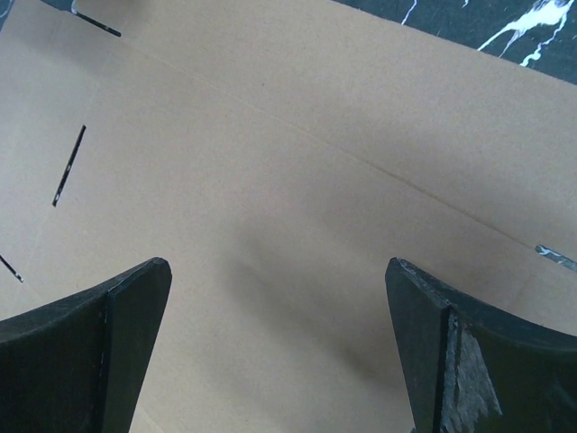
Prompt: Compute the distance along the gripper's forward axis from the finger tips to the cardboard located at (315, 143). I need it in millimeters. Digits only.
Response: 64

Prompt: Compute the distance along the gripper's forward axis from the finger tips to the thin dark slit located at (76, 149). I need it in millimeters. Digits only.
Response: 121

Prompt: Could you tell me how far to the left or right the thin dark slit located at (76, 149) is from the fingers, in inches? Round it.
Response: 5 to the left

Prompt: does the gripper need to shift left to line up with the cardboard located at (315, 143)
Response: Nope

